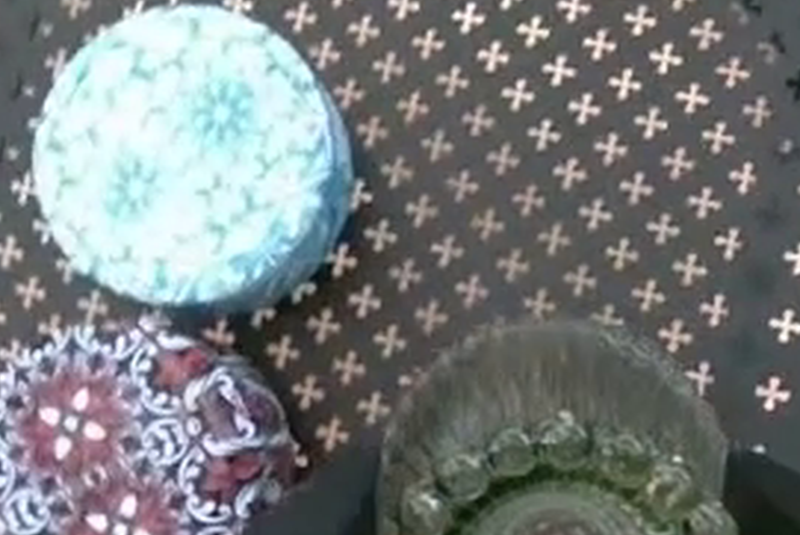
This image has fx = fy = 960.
[INFO] the blue cup seen at (190,149) grasp width: 6.4cm
[INFO] camera-to-purple cup seen at (110,477) distance: 18.5cm
[INFO] camera depth of the blue cup seen at (190,149): 19.4cm
